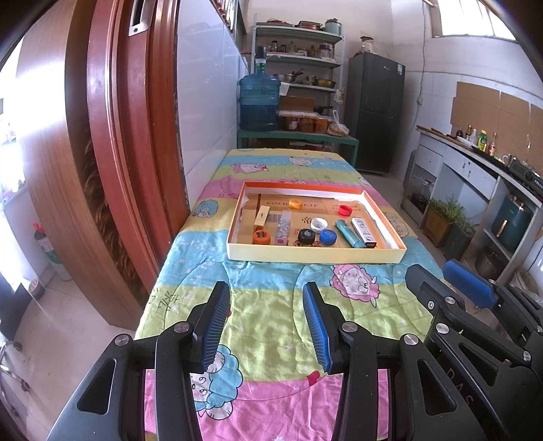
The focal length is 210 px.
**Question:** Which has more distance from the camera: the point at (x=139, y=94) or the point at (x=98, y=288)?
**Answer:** The point at (x=98, y=288) lies farther out.

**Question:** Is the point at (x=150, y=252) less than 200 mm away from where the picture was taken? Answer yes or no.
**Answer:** no

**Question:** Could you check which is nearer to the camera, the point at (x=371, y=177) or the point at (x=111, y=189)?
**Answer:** the point at (x=111, y=189)

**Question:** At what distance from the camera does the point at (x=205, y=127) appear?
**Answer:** 495 mm or so.

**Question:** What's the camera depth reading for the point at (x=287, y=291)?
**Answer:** Approximately 270 mm.

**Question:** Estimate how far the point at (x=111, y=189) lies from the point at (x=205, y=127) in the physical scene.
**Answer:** Straight line: 307 mm.

